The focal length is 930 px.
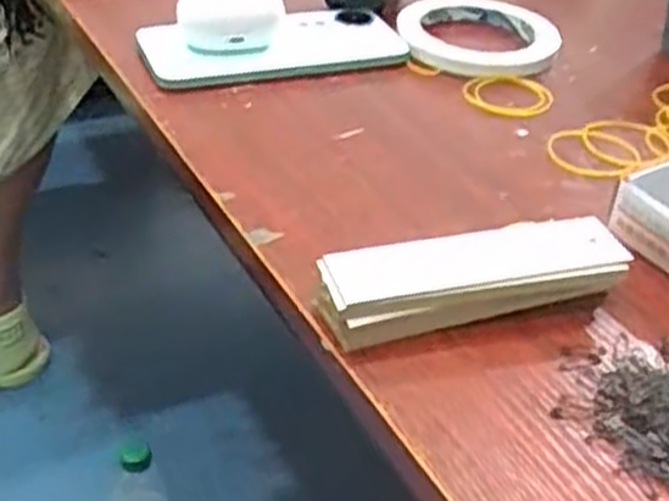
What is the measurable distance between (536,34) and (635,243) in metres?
0.235

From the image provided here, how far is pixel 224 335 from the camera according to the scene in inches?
69.17

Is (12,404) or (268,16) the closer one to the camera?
(268,16)

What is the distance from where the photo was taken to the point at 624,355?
1.243ft

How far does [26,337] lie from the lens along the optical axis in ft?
4.295

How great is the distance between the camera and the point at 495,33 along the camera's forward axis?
0.655m

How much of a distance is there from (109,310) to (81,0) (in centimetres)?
114.8

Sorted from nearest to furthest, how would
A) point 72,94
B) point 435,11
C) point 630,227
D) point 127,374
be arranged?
1. point 630,227
2. point 435,11
3. point 72,94
4. point 127,374

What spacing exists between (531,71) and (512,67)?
14 millimetres

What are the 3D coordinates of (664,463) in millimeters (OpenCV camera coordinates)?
(116, 75, 332)

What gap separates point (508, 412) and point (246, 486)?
3.085 ft

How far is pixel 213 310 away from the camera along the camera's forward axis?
177.5 cm

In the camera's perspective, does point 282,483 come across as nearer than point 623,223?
No

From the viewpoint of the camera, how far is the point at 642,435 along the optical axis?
1.124 ft

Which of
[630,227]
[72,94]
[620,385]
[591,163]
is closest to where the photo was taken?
[620,385]

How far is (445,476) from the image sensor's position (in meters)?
0.320

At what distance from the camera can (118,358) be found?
173.8cm

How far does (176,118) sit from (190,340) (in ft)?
4.144

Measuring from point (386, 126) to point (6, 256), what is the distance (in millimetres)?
800

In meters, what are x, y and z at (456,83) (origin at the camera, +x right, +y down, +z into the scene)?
(0.075, -0.103, 0.581)

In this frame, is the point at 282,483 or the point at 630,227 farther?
the point at 282,483

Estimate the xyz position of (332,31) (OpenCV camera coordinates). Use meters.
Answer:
(-0.002, -0.145, 0.617)

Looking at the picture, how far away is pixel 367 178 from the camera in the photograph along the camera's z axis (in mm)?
484
